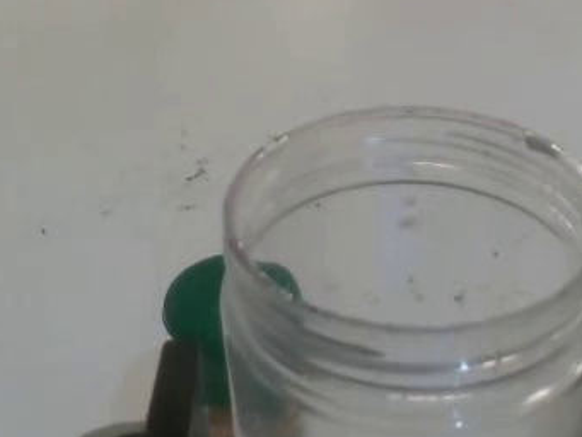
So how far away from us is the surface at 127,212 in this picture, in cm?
Its depth is about 46.2 cm.
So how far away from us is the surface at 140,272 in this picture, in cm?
Its depth is about 42.8 cm.
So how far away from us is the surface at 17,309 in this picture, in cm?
Its depth is about 41.2 cm.
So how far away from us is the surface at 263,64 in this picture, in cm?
Its depth is about 56.8 cm.
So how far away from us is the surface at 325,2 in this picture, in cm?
Its depth is about 62.7 cm.
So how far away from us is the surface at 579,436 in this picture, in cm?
Its depth is about 17.1 cm.
